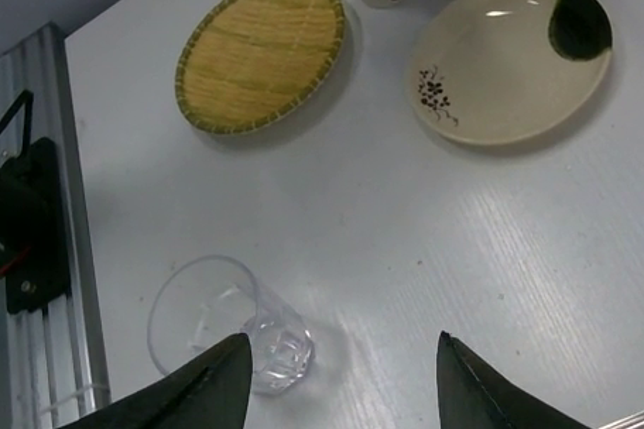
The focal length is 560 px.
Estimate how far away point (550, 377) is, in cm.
34.1
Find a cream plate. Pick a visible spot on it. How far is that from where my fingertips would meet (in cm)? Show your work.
Where the fingertips would meet: pixel (341, 348), depth ≈ 14.9 cm
Cream plate: pixel (514, 55), depth ≈ 42.9 cm
Forward = object depth - fingertip depth = 42.9 - 14.9 = 28.0 cm
Right of the fingertips ≈ 12.4 cm
Down from the fingertips ≈ -19.2 cm
Distance = sqrt(forward^2 + right^2 + down^2) = sqrt(28.0^2 + 12.4^2 + (-19.2)^2) = 36.1 cm
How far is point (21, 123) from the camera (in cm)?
64.0
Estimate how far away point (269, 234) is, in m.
0.459
